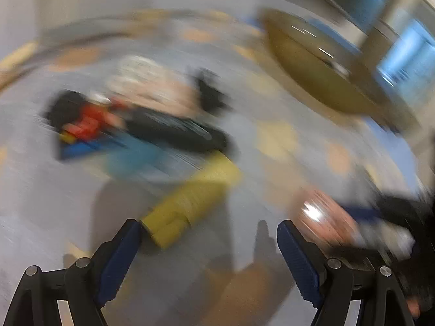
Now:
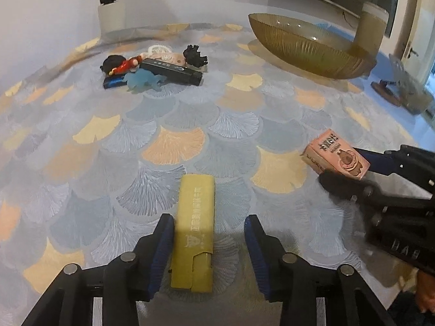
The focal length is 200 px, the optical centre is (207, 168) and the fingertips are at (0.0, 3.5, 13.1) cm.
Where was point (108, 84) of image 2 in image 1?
[65, 152]
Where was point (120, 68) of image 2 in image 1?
[85, 126]
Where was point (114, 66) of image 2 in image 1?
[73, 117]
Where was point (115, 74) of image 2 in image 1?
[78, 137]
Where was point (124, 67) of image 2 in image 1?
[93, 123]
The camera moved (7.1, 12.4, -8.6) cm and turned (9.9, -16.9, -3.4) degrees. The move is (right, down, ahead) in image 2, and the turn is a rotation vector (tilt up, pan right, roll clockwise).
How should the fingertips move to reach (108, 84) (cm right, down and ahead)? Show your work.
Same point in image 1: (65, 152)
Lens distortion: too large to triangulate
Depth ≈ 23.0 cm
Right of the camera ≈ -13.4 cm
Down from the camera ≈ -11.4 cm
From the fingertips = (right, down, depth) - fingertips = (-13.4, -11.4, 23.0) - (0.0, 3.5, 13.1) = (-13.4, -14.9, 9.9) cm
Between the fingers? no
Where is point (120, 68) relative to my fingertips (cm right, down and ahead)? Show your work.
Same point in image 1: (85, 126)
Lens distortion: too large to triangulate
Depth ≈ 21.9 cm
Right of the camera ≈ -11.3 cm
Down from the camera ≈ -13.0 cm
From the fingertips = (right, down, depth) - fingertips = (-11.3, -13.0, 21.9) - (0.0, 3.5, 13.1) = (-11.3, -16.5, 8.8) cm
Between the fingers? no
